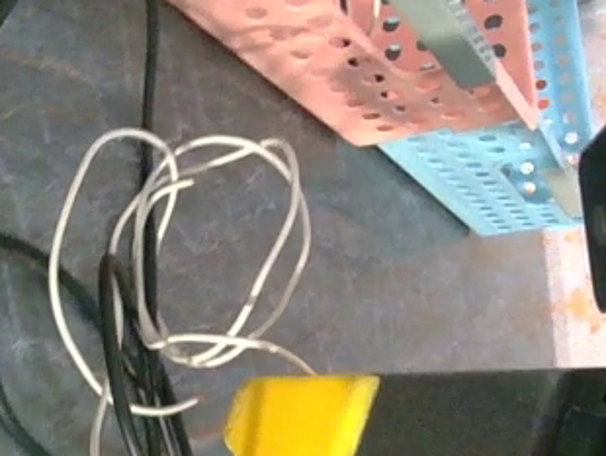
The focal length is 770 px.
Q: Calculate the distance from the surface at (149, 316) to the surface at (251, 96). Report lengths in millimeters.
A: 113 mm
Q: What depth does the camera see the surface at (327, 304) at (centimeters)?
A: 32.2 cm
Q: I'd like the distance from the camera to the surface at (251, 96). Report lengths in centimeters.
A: 29.7 cm
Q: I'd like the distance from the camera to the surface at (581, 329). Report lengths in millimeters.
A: 775 mm
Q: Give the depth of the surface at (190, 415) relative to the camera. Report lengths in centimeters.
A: 22.6 cm
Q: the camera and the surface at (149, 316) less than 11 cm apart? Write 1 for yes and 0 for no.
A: 0
